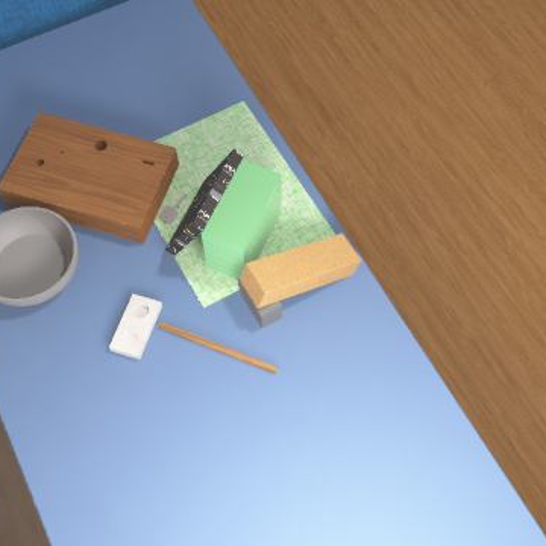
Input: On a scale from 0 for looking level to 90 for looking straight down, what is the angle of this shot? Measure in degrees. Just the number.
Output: 63
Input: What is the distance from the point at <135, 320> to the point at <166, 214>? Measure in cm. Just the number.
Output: 17
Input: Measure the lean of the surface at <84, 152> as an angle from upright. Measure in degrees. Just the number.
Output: 90
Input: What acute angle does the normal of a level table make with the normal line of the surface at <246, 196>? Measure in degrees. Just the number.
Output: 0
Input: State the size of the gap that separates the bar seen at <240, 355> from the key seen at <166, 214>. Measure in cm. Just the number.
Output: 15
